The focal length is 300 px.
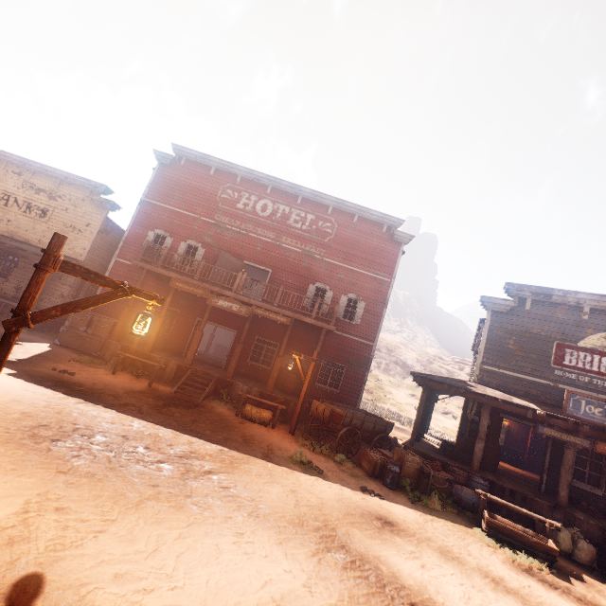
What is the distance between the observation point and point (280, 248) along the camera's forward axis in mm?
18281

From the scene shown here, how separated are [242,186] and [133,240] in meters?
7.23

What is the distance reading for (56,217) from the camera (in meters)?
17.7

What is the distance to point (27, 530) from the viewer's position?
349 centimetres

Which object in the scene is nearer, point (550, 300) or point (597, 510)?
point (597, 510)

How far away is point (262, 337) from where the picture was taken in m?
17.3

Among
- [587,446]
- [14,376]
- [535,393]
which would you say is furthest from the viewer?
[535,393]

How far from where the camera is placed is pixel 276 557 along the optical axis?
4.47m

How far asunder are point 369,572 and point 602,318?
1347 cm

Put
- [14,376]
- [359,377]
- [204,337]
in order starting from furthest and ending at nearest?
1. [204,337]
2. [359,377]
3. [14,376]

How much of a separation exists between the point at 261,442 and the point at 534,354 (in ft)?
37.9

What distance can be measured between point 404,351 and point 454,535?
53.5 meters

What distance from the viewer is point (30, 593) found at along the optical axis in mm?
2832

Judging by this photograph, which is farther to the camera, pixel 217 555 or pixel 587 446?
pixel 587 446

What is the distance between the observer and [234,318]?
57.1ft

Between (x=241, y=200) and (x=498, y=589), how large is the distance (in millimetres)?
18987

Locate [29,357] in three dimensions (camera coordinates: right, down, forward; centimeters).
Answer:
(-947, 189, 1051)

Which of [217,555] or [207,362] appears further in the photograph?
[207,362]

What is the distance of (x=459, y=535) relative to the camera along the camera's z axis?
24.5ft

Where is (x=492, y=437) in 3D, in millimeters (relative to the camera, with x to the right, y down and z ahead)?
(7602, 5403, 12133)

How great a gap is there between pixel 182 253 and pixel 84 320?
6042 millimetres

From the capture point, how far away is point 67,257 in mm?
16969

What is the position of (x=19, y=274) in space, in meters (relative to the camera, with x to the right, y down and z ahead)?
(-15.93, -1.62, 17.02)
